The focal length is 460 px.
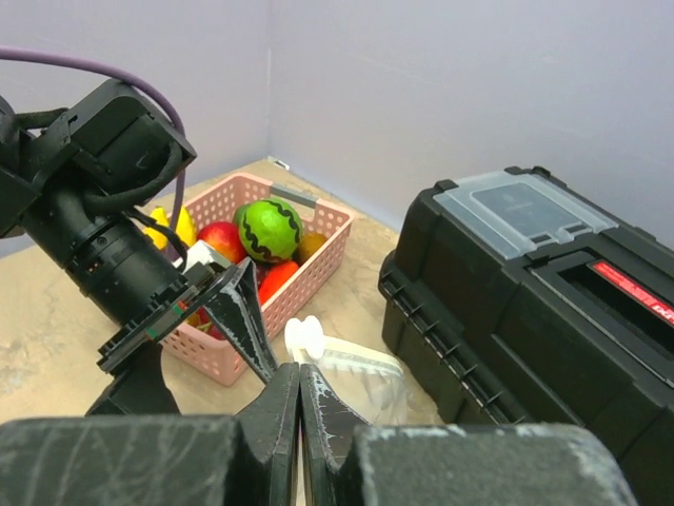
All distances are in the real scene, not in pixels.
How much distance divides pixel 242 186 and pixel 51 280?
0.990ft

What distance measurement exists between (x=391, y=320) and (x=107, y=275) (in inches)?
13.18

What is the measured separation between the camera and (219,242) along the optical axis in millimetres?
583

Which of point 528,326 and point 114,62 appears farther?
point 114,62

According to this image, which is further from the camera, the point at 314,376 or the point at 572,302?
the point at 572,302

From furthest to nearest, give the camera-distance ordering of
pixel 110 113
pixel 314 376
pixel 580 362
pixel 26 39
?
pixel 26 39
pixel 580 362
pixel 110 113
pixel 314 376

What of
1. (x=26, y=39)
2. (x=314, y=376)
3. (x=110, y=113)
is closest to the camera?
(x=314, y=376)

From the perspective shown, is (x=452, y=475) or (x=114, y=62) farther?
(x=114, y=62)

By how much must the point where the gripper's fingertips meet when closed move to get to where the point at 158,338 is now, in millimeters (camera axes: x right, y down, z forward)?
(-98, 15, 129)

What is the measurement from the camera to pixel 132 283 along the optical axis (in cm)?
28.4

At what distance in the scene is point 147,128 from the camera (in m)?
0.270

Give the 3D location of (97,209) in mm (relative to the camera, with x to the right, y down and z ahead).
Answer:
(-149, -27, 274)

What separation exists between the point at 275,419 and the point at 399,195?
27.16 inches

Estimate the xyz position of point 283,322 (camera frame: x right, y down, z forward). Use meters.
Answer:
(-0.066, 0.085, 0.560)

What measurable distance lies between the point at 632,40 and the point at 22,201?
559mm

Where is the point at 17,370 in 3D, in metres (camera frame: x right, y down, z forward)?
(-0.359, 0.132, 0.483)

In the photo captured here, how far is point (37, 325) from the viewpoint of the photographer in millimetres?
536

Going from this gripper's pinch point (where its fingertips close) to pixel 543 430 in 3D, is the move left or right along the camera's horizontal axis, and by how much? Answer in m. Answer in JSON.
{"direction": "right", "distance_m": 0.028}

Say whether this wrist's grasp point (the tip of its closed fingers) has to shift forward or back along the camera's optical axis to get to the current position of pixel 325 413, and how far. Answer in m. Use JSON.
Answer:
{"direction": "back", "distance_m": 0.051}

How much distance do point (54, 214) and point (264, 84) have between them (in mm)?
665

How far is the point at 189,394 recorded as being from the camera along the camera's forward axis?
0.483 m

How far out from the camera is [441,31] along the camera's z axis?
60.5 centimetres

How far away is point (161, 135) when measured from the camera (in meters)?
0.274

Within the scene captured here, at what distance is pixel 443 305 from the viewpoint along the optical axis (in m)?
0.440

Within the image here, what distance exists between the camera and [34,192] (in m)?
0.246

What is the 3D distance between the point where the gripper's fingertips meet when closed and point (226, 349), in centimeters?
31.8

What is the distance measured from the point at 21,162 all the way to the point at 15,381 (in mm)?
336
